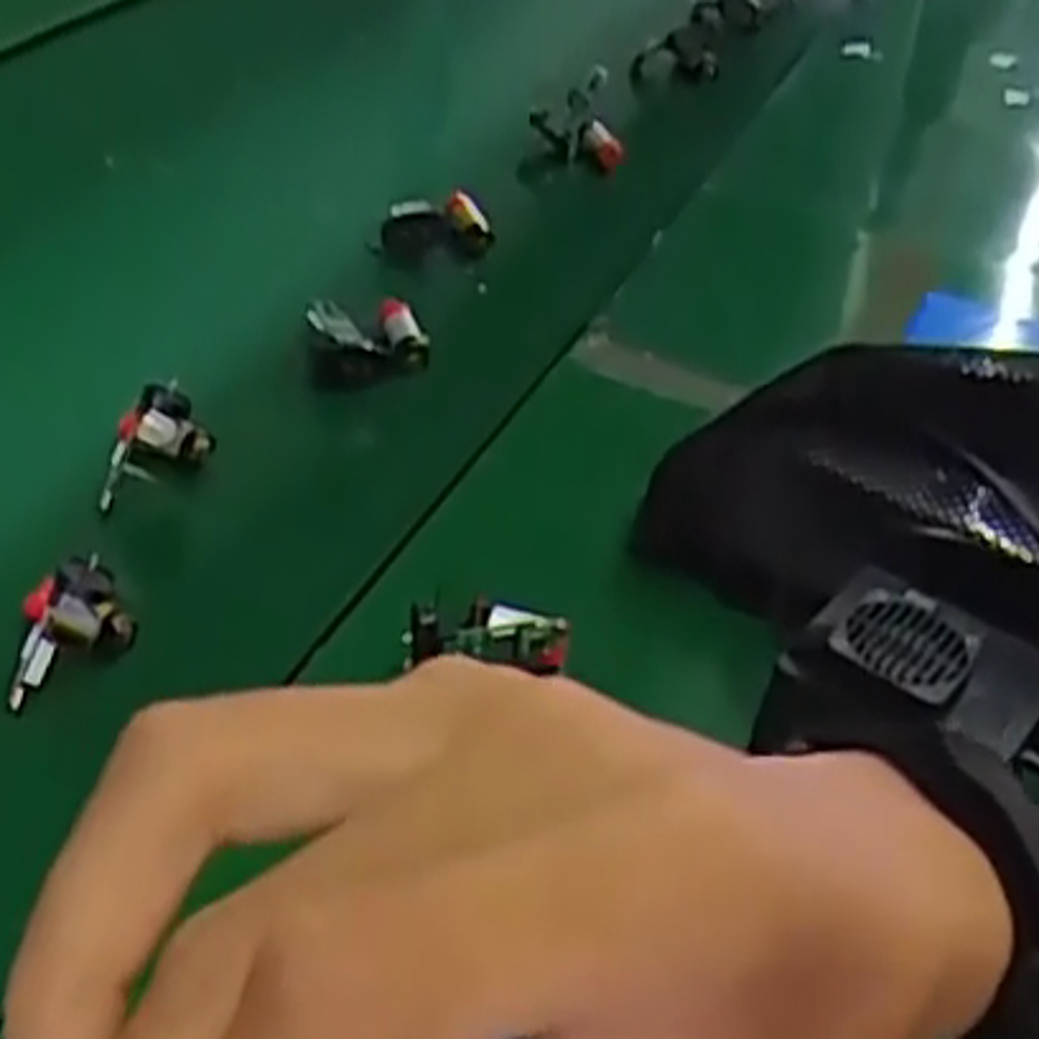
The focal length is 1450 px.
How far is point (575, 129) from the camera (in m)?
0.82
